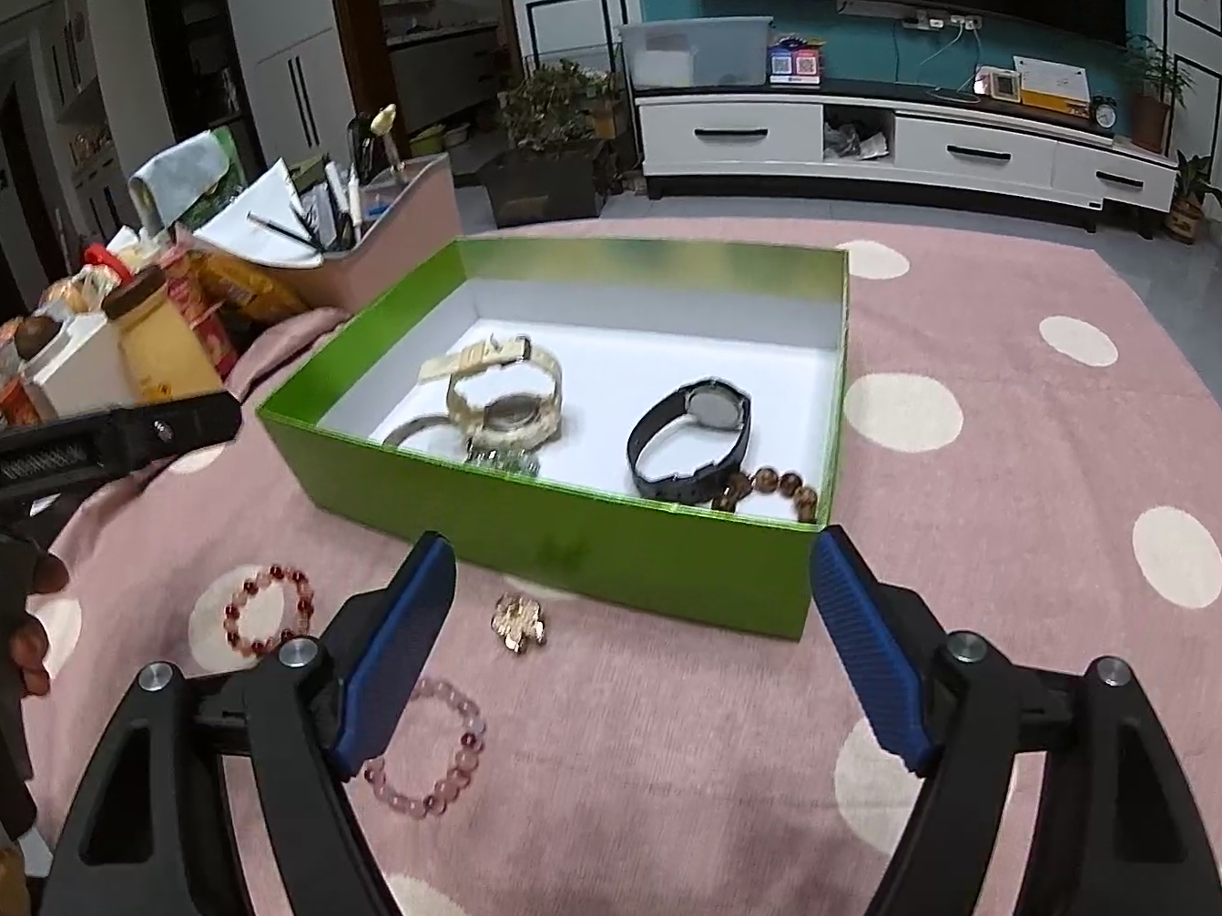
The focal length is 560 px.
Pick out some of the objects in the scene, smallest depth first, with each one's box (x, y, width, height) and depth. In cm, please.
1. red bead bracelet: [363, 678, 123, 141], 16.8 cm
2. gold brooch: [492, 595, 53, 60], 20.9 cm
3. red bead bracelet: [223, 564, 91, 94], 24.3 cm
4. brown bead bracelet: [711, 466, 108, 58], 25.8 cm
5. black wristwatch: [626, 380, 125, 125], 28.8 cm
6. beige wristwatch: [418, 336, 144, 115], 30.0 cm
7. green box: [260, 237, 590, 401], 37.7 cm
8. pink desk organizer: [265, 155, 197, 158], 51.2 cm
9. white TV cabinet: [636, 82, 540, 147], 147.0 cm
10. clear plastic bin: [621, 16, 151, 72], 153.5 cm

